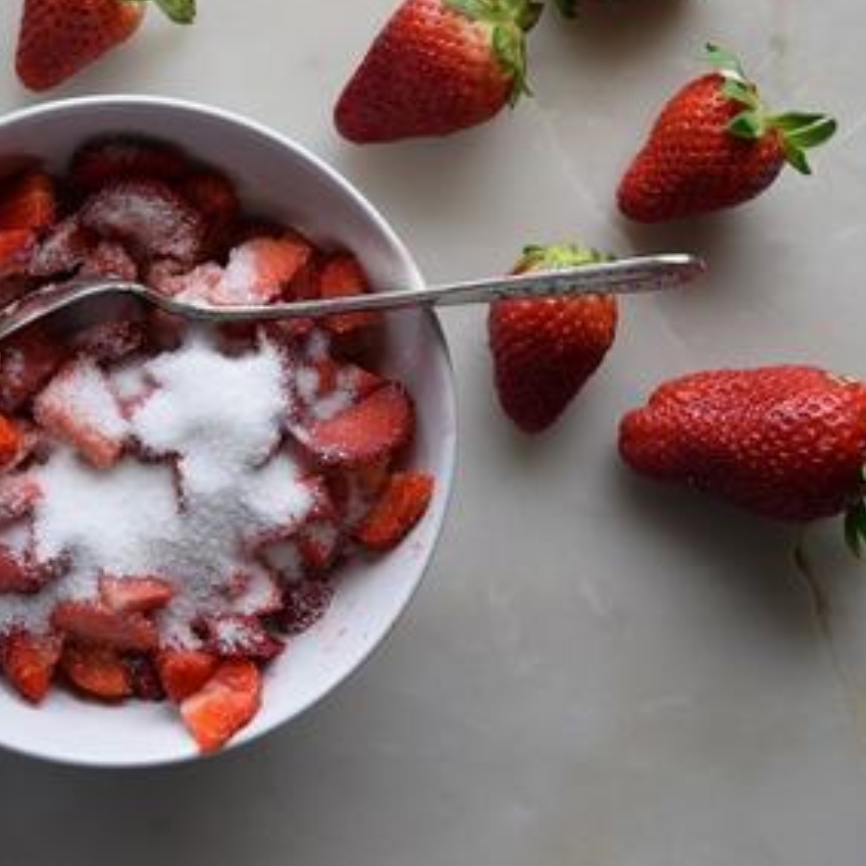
Q: The whole strawberry located at (717, 148) — how wide is it in reality? Answer in cm.
A: 3.1cm
Q: Along its longest axis, how long is the whole strawberry located at (717, 148)? Answer in cm.
A: 5.3cm
